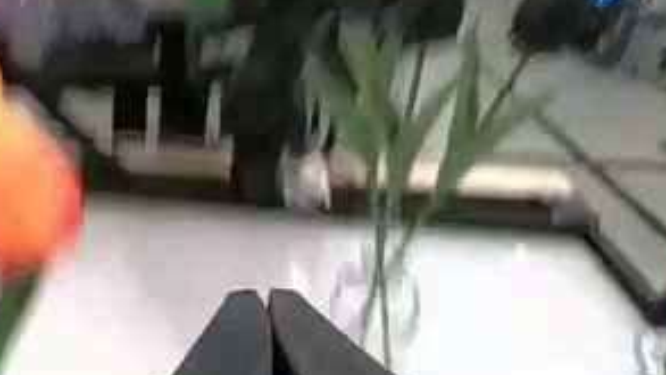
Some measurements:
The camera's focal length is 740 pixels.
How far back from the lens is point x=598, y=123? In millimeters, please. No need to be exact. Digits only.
3841
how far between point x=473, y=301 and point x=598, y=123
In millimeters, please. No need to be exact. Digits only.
3337
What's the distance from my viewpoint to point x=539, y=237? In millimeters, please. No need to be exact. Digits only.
865
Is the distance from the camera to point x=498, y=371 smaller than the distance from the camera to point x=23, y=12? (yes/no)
yes
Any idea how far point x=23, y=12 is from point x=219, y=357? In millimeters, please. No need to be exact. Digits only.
1288
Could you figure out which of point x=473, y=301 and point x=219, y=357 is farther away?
point x=473, y=301
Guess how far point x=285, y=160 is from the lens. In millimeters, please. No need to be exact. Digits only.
845
